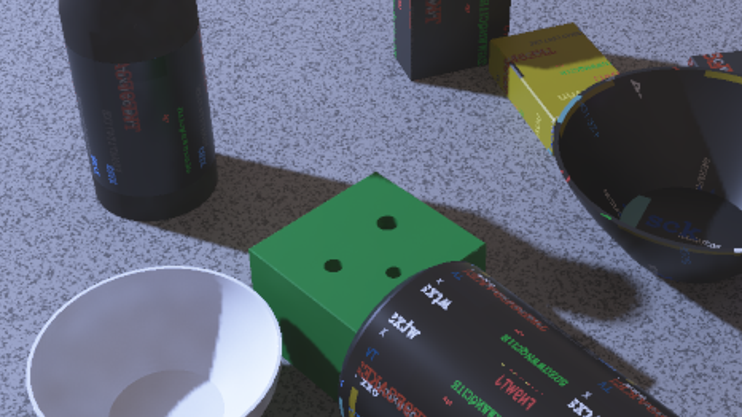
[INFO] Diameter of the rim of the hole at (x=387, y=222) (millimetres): 9 mm
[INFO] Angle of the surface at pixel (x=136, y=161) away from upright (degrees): 0 deg
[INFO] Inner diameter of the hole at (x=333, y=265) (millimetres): 7 mm
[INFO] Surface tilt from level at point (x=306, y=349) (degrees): 90 deg
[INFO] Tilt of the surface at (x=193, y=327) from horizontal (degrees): 48 deg
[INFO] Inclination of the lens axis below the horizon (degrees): 41 deg
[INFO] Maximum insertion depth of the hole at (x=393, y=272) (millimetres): 4 mm
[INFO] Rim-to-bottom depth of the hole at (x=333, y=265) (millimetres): 4 mm
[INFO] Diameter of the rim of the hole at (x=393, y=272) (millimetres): 6 mm
